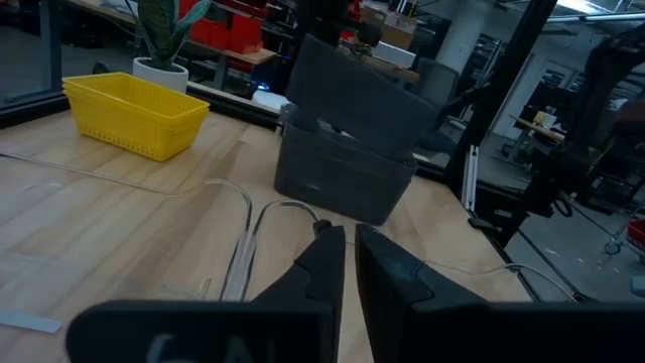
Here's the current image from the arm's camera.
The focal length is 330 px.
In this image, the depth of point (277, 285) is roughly 6.4 cm.
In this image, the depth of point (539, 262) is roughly 267.7 cm.
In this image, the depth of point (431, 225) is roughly 56.6 cm.
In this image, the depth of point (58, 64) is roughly 247.8 cm.
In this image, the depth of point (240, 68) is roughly 266.4 cm.
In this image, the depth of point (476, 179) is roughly 73.5 cm.
